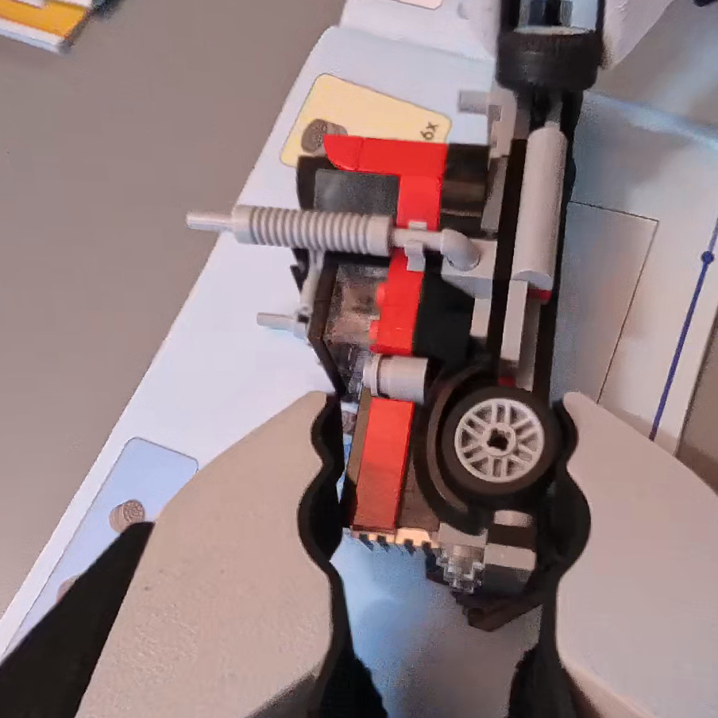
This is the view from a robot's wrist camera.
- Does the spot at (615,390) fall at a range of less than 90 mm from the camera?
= No.
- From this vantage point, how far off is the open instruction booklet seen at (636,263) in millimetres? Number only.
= 160
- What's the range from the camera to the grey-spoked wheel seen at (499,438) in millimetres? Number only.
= 106
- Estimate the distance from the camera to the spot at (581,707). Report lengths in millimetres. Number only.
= 62
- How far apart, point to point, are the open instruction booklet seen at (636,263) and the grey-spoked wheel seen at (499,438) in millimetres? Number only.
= 81
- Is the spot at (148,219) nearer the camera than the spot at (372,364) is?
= No.
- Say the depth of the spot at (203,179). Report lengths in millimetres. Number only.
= 192
